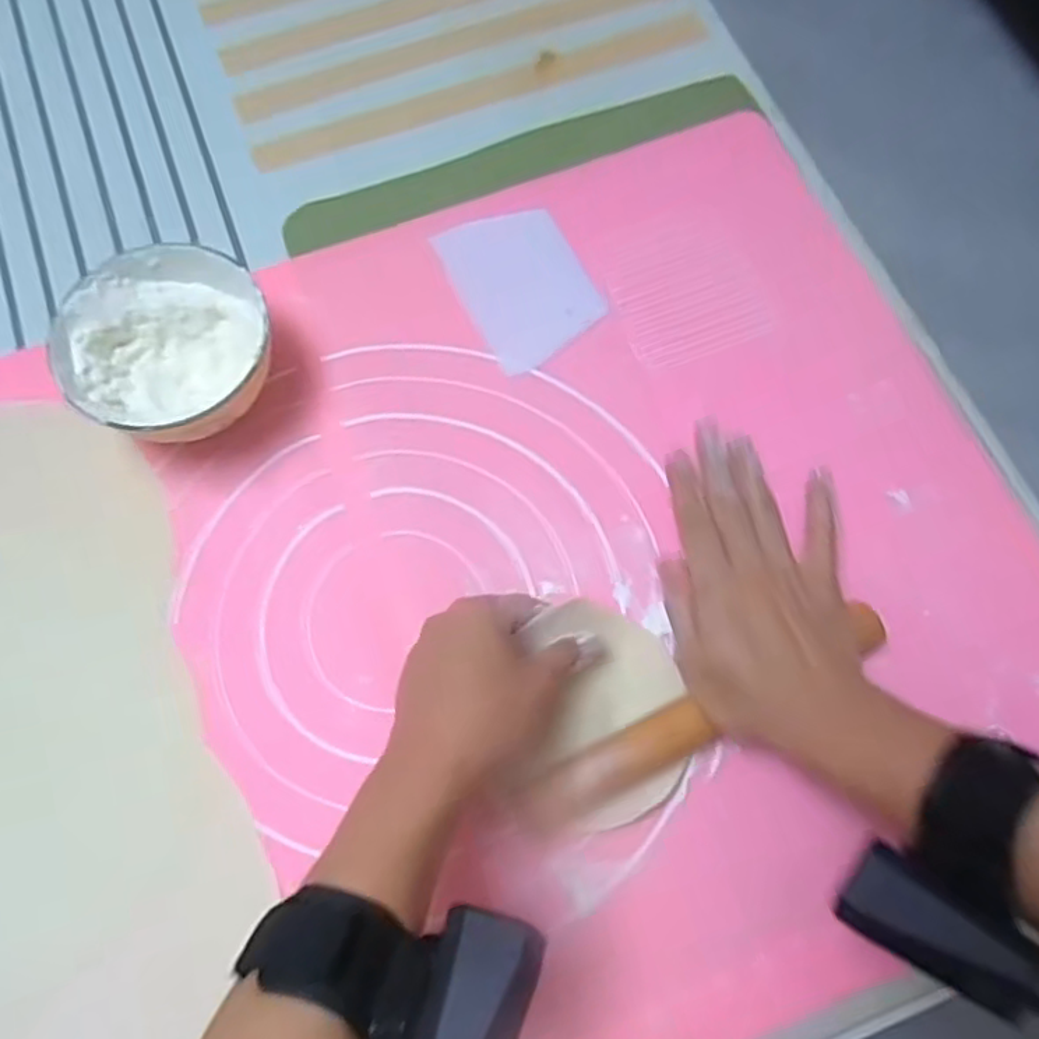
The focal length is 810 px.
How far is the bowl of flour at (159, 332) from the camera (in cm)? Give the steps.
Opposite edges: (47, 343), (271, 343)
Physical span ≈ 13.1 cm
Apparent span = 271 - 47 = 224 px
Distance = focal length * physical span / apparent span = 810 * 13.1 / 224 = 47.4 cm
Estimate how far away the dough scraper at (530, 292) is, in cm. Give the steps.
Opposite edges: (461, 224), (549, 359)
Physical span ≈ 10.3 cm
Apparent span = sqrt((549 - 461)^2 + (359 - 224)^2) = 161 px
Distance = focal length * physical span / apparent span = 810 * 10.3 / 161 = 51.8 cm
